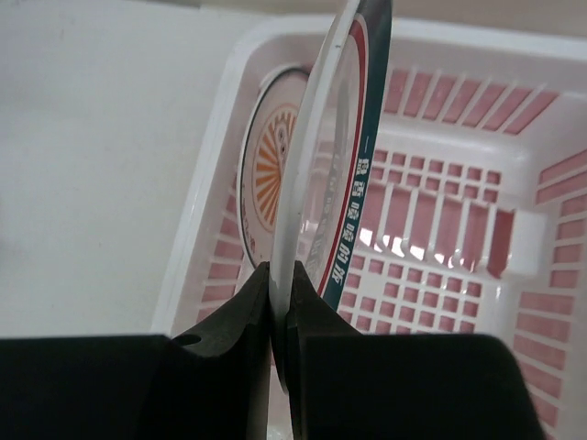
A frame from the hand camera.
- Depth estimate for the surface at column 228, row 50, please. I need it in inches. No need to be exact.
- Looks like 18 in.
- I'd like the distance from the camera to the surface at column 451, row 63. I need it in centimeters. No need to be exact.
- It's about 29 cm away.
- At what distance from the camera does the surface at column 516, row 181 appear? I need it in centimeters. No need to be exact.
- Its depth is about 37 cm.
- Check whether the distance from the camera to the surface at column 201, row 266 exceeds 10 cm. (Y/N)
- Y
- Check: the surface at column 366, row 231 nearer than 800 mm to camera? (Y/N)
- Y
